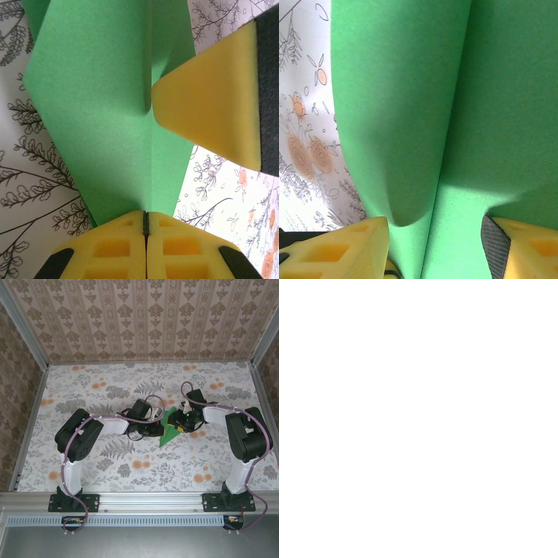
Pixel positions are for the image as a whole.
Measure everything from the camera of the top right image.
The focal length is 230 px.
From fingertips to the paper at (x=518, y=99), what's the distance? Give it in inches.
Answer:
approx 2.3 in
